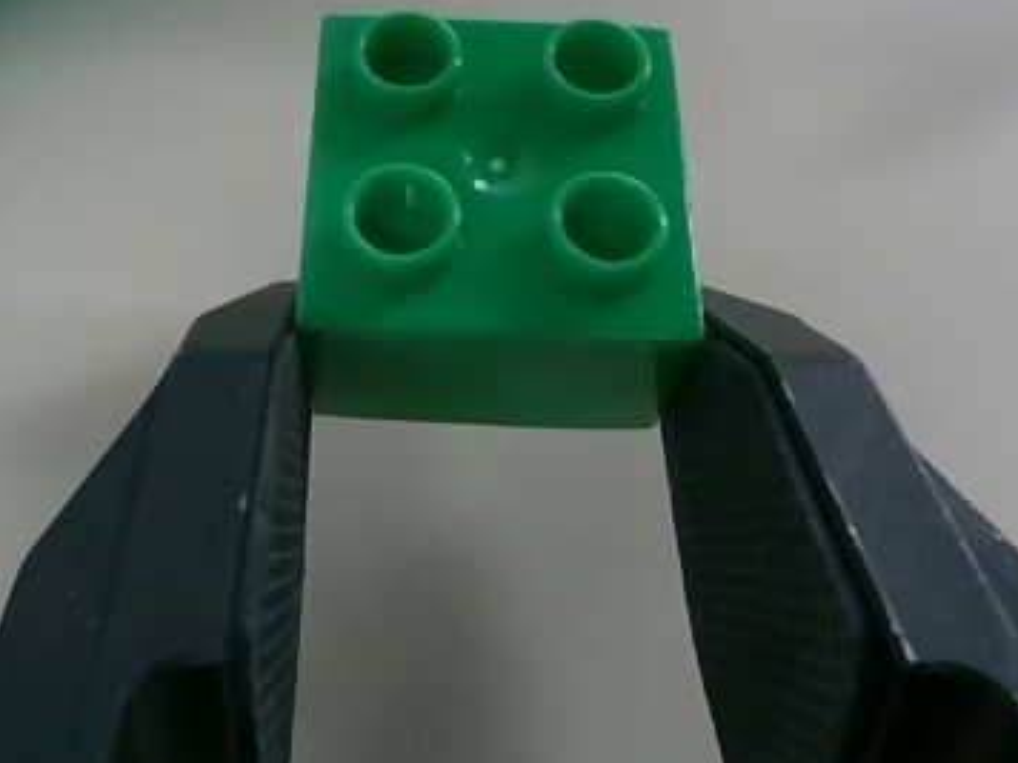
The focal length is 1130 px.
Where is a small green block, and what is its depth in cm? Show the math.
Position in the image: (490, 195)
Edges: (496, 424), (514, 22)
Size in pixels = √((514 - 496)² + (424 - 22)²) = 402 px
Real size ≈ 3.6 cm
Distance = focal length · real size / size in pixels = 1130 · 3.6 / 402 = 10.1 cm
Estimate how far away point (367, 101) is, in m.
0.097
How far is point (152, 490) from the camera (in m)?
0.068
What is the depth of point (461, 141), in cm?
9.6
